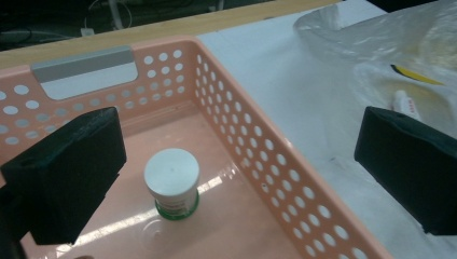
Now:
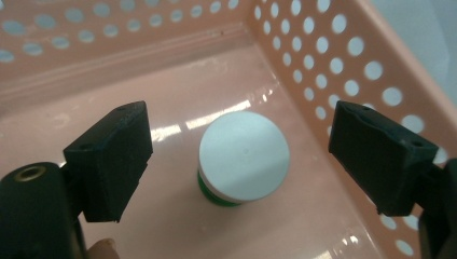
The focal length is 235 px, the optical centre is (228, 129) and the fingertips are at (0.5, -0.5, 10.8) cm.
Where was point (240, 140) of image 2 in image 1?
[169, 163]
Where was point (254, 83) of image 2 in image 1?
[198, 137]
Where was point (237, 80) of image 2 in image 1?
[186, 136]
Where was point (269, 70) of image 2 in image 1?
[209, 128]
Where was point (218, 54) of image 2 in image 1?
[174, 121]
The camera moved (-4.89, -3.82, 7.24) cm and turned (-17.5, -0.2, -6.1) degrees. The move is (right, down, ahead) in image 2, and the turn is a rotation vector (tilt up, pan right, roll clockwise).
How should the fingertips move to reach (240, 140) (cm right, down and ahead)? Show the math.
In image 1: (169, 163)
Lens distortion: small
Corrected for the turn = (169, 163) rotated by (17.5, 0.2, 6.1) degrees = (170, 84)
Shift in x = 170 - 240 = -70 px
Pixels from centre = 170 - 228 = -58 px
Depth = (focal length × move right - pixels from centre × move ahead) / shift = (235 × (-4.89) - (-58) × 7.24) / (-70) = (-1149.15 - (-419.92)) / (-70) = -729.23 / (-70) = 10.4 cm
Right of the camera = (x - centre x) × depth / focal length = (240 - 228) × 10.4 / 235 = 0.5 cm
Down from the camera = (y - centre y) × depth / focal length = (140 - 129) × 10.4 / 235 = 0.5 cm
Offset = (right, down, depth) - fingertips = (0.5, 0.5, 10.4) - (0.5, -0.5, 10.8) = (0.0, 1.0, -0.4) cm
If I closed now, would that point be between the fingertips? yes
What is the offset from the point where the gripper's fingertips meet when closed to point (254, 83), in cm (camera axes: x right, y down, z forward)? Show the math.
In image 1: (198, 137)
Lens distortion: small
Corrected for the turn = (198, 137) rotated by (17.5, 0.2, 6.1) degrees = (201, 60)
Shift in x = 201 - 254 = -53 px
Pixels from centre = 201 - 228 = -27 px
Depth = (focal length × move right - pixels from centre × move ahead) / shift = (235 × (-4.89) - (-27) × 7.24) / (-53) = (-1149.15 - (-195.48)) / (-53) = -953.67 / (-53) = 18.0 cm
Right of the camera = (x - centre x) × depth / focal length = (254 - 228) × 18.0 / 235 = 2.0 cm
Down from the camera = (y - centre y) × depth / focal length = (83 - 129) × 18.0 / 235 = -3.5 cm
Offset = (right, down, depth) - fingertips = (2.0, -3.5, 18.0) - (0.5, -0.5, 10.8) = (1.5, -3.0, 7.2) cm
If I closed now, would that point be between the fingertips? no
